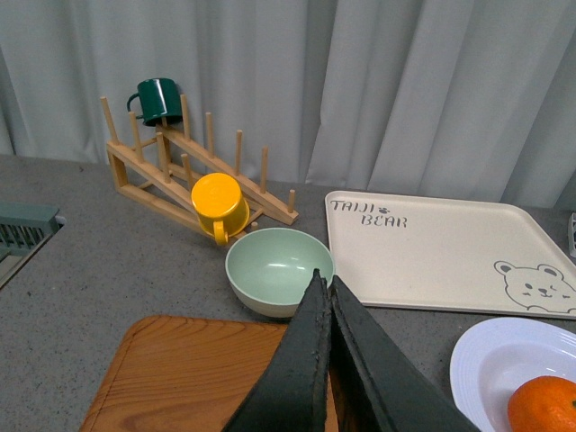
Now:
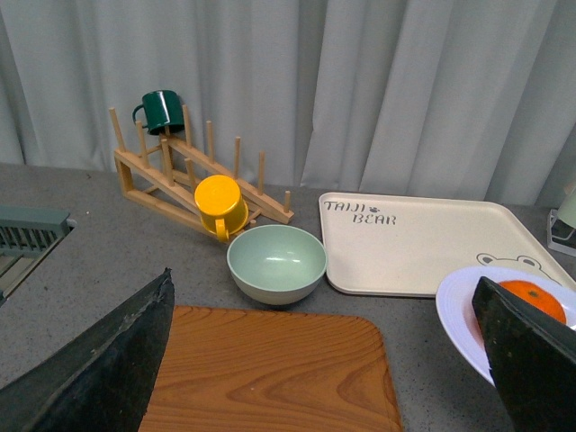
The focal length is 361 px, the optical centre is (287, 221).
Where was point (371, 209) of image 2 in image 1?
[380, 209]
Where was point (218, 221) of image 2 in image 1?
[216, 224]
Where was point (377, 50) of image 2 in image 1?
[392, 38]
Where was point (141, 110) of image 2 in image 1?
[136, 99]
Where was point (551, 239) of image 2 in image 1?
[573, 246]
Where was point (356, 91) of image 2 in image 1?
[368, 82]
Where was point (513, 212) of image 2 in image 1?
[532, 216]
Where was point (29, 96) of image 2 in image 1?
[16, 82]
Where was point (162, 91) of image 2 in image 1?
[159, 79]
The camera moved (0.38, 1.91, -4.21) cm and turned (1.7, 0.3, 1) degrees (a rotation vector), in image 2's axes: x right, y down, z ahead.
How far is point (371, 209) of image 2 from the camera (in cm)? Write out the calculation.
In image 1: (380, 209)
Lens distortion: small
Corrected for the turn = (380, 209) rotated by (-1.7, -0.3, -1) degrees = (378, 218)
Disparity in y = 218 - 209 = 9 px, too small to triangulate
Depth ≈ 71.6 cm
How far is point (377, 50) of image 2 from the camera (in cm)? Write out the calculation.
In image 1: (392, 38)
Lens distortion: small
Corrected for the turn = (392, 38) rotated by (-1.7, -0.3, -1) degrees = (385, 50)
Disparity in x = 385 - 377 = 8 px, too small to triangulate
Depth ≈ 62.6 cm
